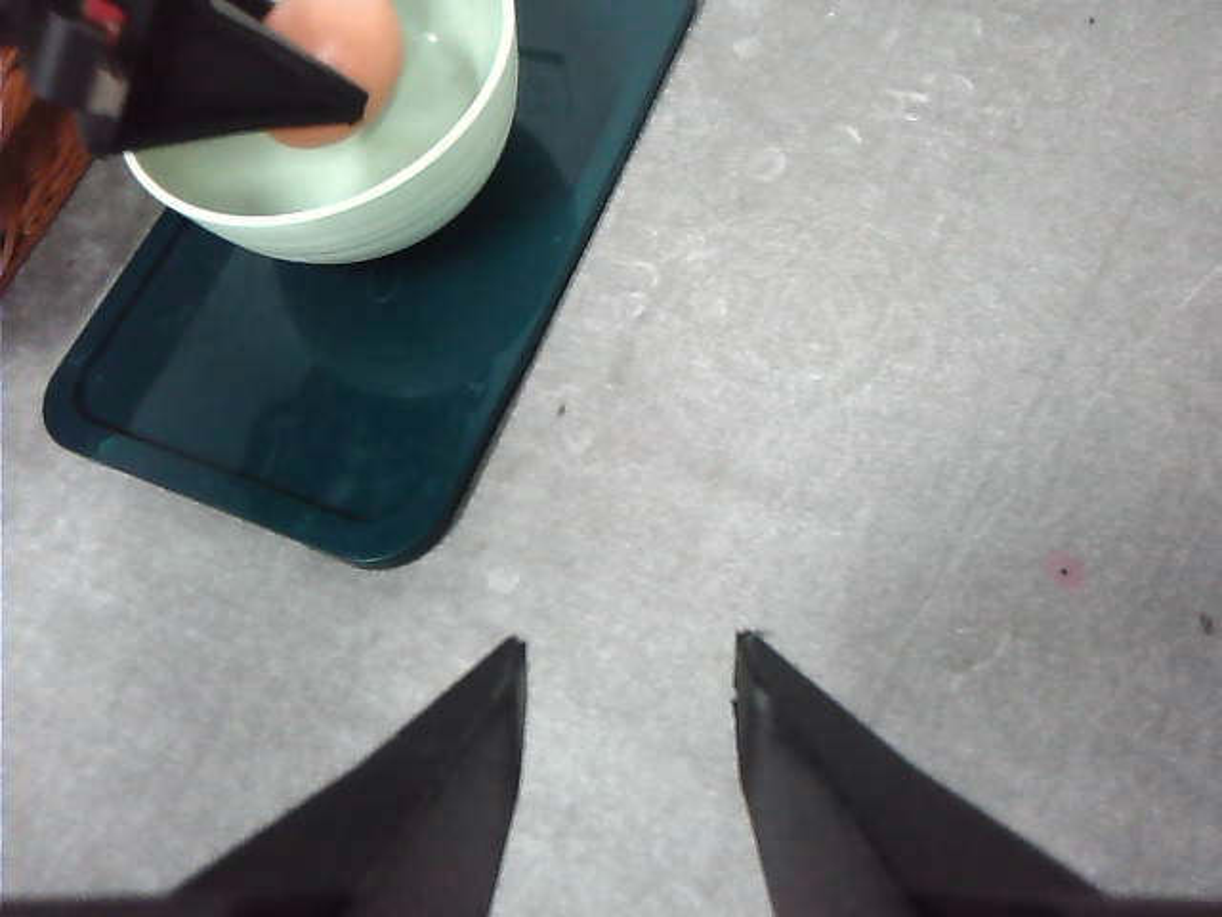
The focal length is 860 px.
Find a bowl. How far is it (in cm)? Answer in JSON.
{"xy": [358, 199], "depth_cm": 25.2}
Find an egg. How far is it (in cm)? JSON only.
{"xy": [354, 37], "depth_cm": 27.5}
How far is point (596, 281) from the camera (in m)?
0.303
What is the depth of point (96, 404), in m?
0.309
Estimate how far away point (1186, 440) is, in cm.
25.4
